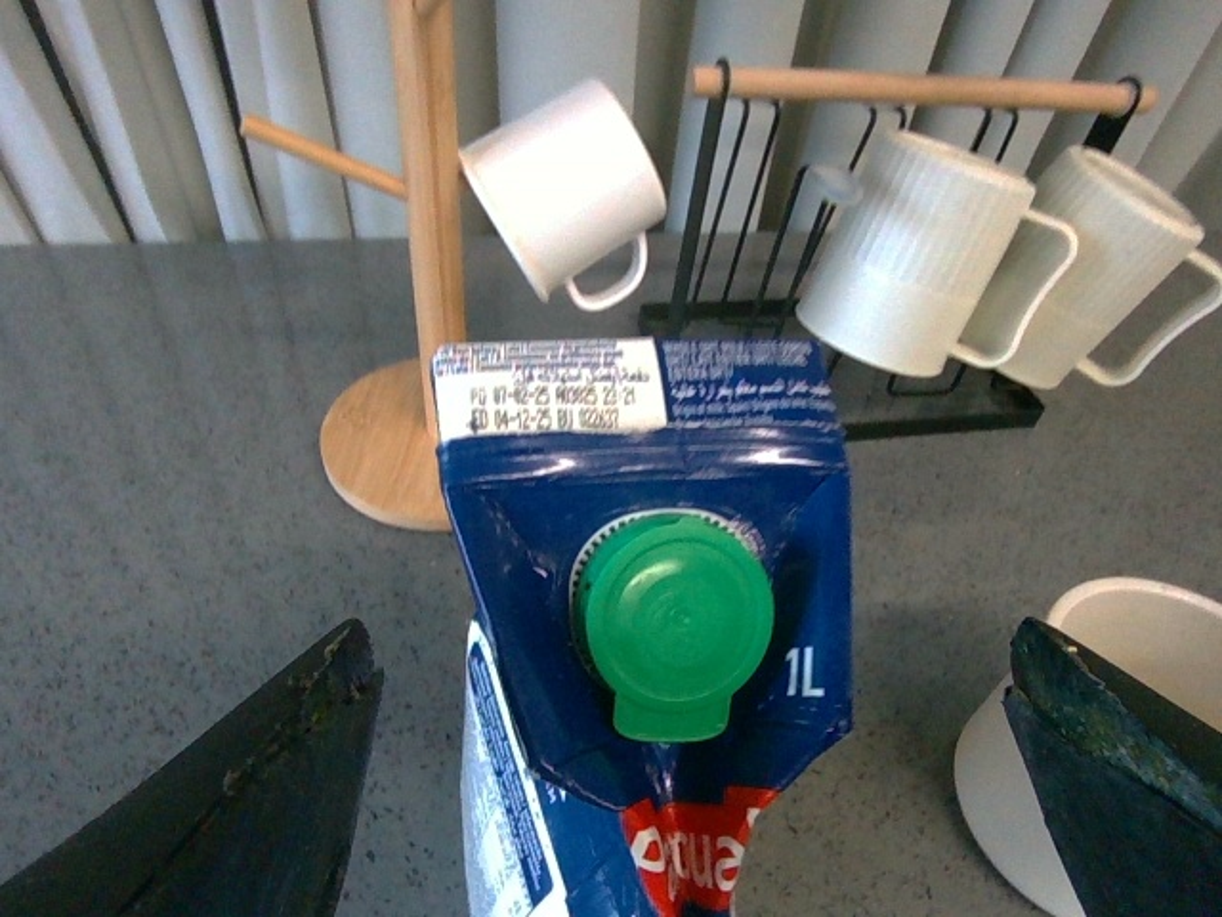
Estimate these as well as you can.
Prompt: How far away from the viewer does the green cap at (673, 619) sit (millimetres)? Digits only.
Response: 111

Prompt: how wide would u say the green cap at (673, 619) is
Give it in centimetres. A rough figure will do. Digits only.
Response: 3

